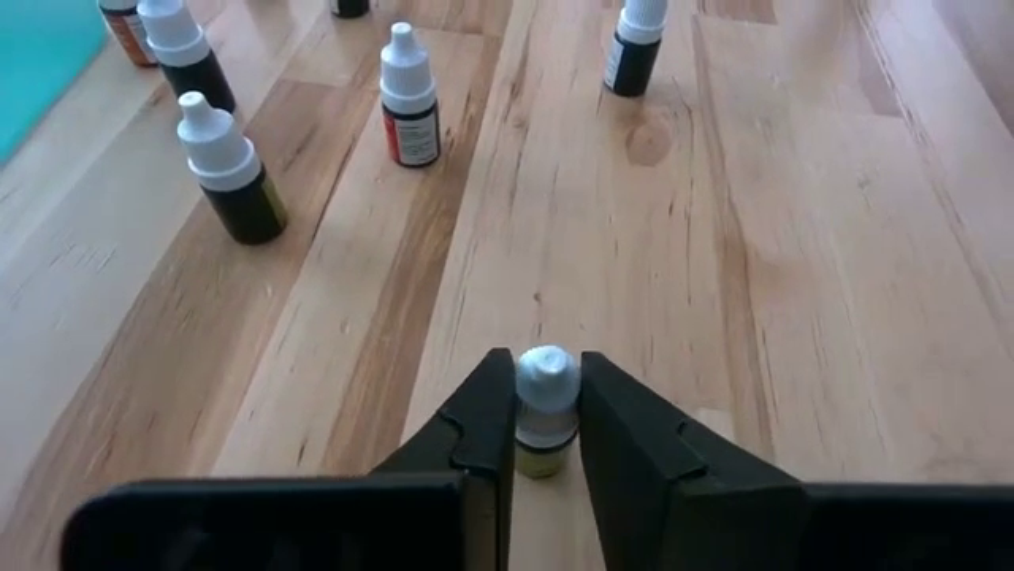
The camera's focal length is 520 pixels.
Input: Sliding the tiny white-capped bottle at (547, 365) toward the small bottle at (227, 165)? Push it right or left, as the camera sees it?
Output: left
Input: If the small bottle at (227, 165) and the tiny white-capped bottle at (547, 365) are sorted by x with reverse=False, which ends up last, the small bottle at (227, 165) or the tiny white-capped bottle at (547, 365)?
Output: the tiny white-capped bottle
